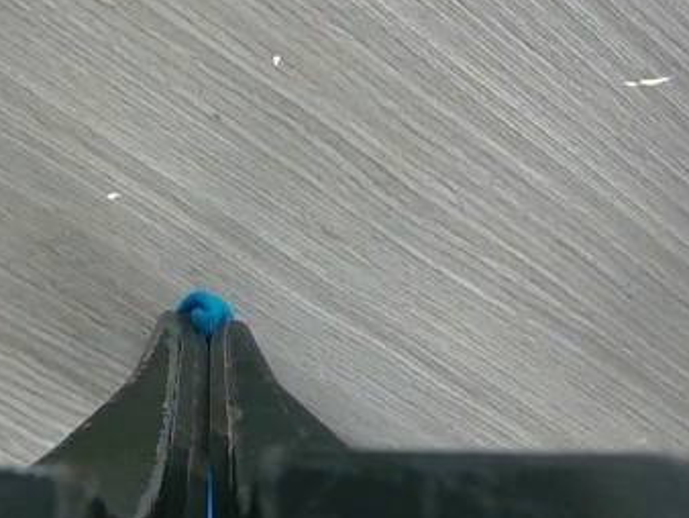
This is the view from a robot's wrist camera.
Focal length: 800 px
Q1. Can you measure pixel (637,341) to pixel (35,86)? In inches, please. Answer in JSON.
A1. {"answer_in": 10}

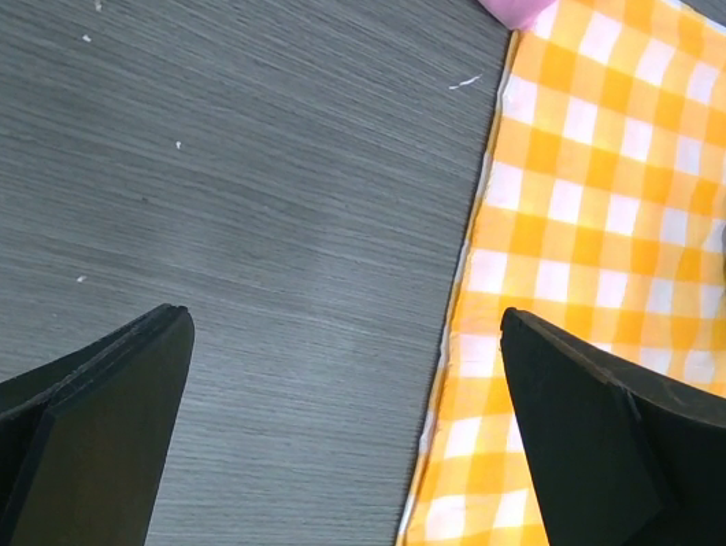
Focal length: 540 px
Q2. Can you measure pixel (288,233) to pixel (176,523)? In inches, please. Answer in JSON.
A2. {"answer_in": 6}

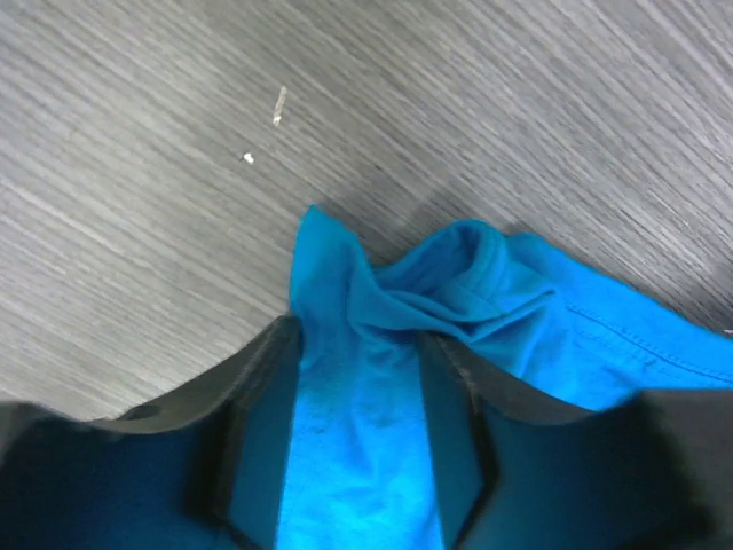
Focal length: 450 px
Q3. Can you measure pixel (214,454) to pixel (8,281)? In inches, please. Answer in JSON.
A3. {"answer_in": 5}

